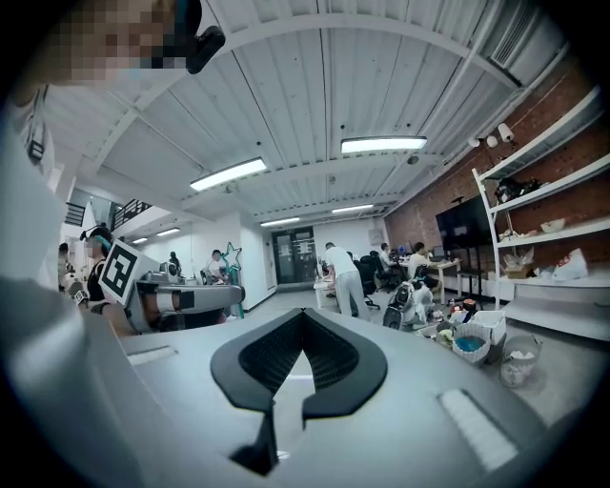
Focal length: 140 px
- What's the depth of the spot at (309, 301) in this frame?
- 388 centimeters.
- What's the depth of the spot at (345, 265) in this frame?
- 201 centimeters.
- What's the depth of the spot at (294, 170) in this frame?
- 242 centimeters.
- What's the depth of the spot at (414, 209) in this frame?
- 347 centimeters.
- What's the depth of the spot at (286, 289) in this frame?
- 513 centimeters.
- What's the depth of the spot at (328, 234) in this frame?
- 493 centimeters.
